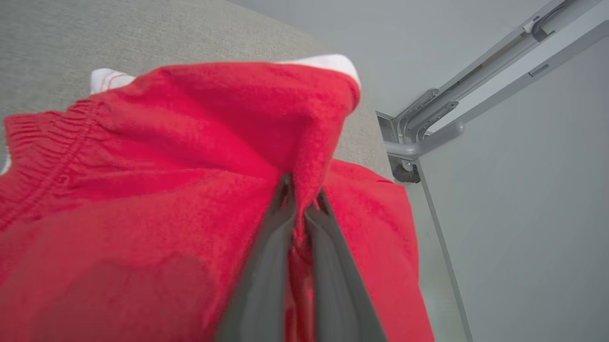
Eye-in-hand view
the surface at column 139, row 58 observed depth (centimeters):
17.0
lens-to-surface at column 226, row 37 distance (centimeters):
22.5
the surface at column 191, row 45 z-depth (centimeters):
19.9
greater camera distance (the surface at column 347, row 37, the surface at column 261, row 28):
surface at column 347, row 37
